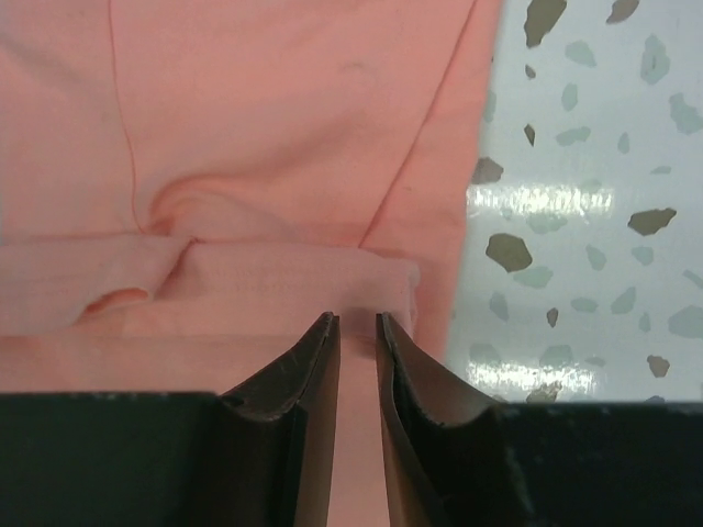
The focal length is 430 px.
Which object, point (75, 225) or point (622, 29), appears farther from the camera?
point (75, 225)

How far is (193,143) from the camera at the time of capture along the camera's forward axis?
0.192m

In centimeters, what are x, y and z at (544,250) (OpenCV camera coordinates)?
(8.3, -0.9, 19.4)

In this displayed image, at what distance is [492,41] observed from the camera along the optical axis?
18.5 centimetres

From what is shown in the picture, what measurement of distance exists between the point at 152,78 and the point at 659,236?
0.238 metres

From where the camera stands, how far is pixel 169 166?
0.193m

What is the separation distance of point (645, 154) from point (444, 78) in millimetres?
93

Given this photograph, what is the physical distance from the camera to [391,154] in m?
0.186

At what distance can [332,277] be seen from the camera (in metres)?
0.183

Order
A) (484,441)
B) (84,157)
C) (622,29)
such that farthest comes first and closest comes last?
1. (84,157)
2. (622,29)
3. (484,441)

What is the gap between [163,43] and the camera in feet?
0.641

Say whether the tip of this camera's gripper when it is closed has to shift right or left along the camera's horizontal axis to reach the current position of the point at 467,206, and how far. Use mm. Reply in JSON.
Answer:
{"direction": "right", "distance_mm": 50}

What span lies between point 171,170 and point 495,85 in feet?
0.486

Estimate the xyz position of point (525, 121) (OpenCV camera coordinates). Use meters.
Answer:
(0.073, -0.066, 0.189)

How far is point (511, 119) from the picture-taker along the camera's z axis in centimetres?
19.0

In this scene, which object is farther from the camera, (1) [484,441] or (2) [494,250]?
(2) [494,250]

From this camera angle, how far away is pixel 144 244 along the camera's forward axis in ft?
0.614

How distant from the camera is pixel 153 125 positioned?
0.197m

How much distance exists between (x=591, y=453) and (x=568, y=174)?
0.602ft

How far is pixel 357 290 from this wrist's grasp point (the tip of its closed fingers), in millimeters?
34

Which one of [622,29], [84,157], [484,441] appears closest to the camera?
[484,441]

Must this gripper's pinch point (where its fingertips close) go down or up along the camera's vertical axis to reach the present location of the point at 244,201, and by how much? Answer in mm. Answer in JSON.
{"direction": "up", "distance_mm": 49}

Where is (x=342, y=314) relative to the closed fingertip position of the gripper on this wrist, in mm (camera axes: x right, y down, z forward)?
(-6, 1, 33)

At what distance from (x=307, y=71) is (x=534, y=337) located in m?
0.157

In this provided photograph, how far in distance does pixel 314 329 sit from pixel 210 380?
10.3 cm

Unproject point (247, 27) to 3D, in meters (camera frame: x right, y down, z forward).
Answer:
(-0.051, -0.110, 0.194)

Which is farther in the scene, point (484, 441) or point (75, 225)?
point (75, 225)
